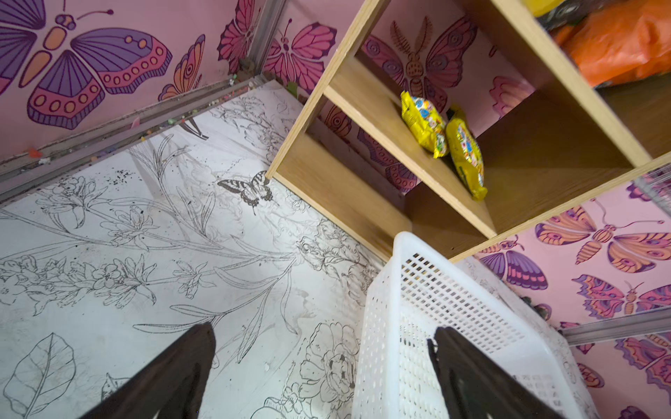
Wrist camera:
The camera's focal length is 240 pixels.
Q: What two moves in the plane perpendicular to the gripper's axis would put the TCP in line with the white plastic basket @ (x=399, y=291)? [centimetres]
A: Right 8.8 cm, down 12.1 cm.
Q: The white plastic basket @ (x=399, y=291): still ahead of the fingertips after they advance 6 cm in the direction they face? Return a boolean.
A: True
